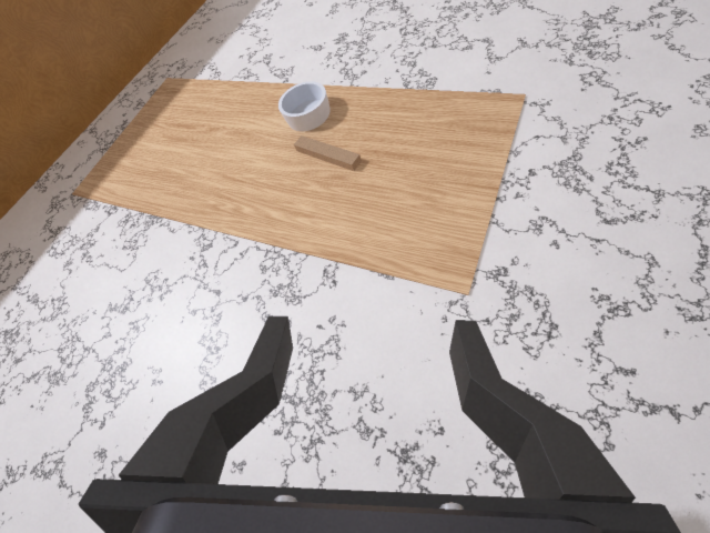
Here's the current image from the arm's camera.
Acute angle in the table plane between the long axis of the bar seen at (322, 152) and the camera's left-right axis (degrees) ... 34
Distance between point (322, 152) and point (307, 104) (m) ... 0.107
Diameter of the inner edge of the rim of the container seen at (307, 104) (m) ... 0.055
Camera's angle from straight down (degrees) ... 31
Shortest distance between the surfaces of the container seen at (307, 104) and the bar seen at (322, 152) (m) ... 0.018
